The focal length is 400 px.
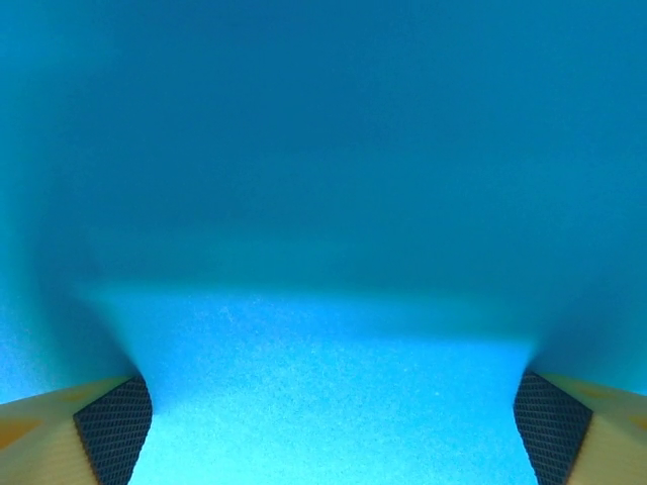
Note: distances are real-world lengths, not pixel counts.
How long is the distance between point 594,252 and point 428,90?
0.153ft

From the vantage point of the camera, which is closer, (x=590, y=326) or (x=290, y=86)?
(x=290, y=86)

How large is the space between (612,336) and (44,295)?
0.121 metres

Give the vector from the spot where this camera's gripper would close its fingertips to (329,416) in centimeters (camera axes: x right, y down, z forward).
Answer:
(0.0, 0.7, 0.3)

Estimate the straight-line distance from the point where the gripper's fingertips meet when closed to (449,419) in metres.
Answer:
0.031

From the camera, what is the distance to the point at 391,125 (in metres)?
0.065

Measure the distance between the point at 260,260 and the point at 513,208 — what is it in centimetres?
4.8

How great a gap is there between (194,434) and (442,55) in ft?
0.329

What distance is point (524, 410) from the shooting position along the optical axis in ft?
0.293

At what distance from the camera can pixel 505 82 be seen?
0.062 metres

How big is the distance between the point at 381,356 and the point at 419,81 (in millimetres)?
56

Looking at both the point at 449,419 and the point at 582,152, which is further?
the point at 449,419

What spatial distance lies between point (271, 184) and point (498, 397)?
73 millimetres

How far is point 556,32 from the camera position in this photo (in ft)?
0.194

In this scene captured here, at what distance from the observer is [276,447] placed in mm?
101

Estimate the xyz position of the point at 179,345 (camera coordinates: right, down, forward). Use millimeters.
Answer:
(-32, 21, 86)

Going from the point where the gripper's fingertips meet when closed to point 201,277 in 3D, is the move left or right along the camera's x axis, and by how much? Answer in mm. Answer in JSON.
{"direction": "left", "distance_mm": 26}

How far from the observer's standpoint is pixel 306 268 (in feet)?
0.254

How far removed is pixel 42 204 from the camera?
71mm

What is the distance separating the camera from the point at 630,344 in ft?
0.285

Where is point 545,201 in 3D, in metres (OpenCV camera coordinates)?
(0.040, -0.008, 0.071)

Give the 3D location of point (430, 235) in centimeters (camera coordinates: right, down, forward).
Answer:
(2.0, -0.2, 7.4)

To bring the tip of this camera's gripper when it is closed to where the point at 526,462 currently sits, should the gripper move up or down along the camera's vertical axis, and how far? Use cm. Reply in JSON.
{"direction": "down", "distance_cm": 2.3}

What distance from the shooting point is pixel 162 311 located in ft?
0.268

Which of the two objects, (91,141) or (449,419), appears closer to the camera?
(91,141)
